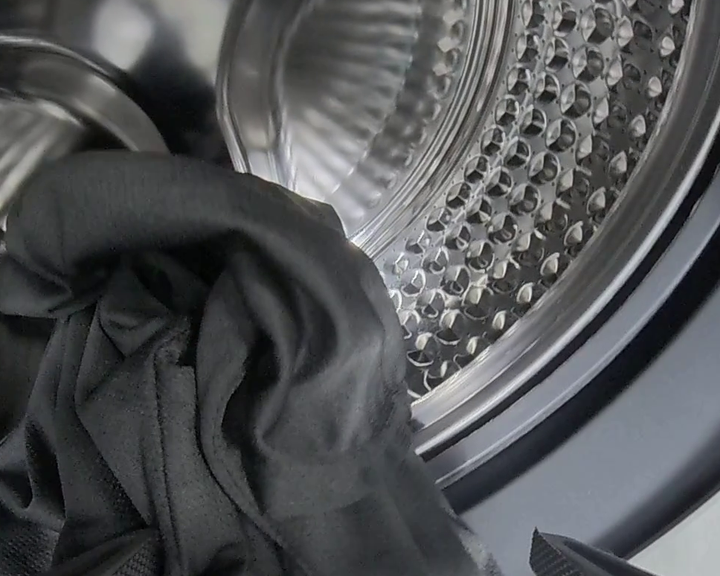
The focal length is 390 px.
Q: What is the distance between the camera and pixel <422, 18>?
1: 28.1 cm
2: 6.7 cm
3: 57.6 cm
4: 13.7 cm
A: 1
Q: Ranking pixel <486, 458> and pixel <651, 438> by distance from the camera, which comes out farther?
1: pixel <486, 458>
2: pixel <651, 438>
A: 1
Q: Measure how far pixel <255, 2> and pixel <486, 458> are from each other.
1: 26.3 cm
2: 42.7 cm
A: 1
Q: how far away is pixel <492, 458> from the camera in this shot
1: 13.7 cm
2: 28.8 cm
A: 1
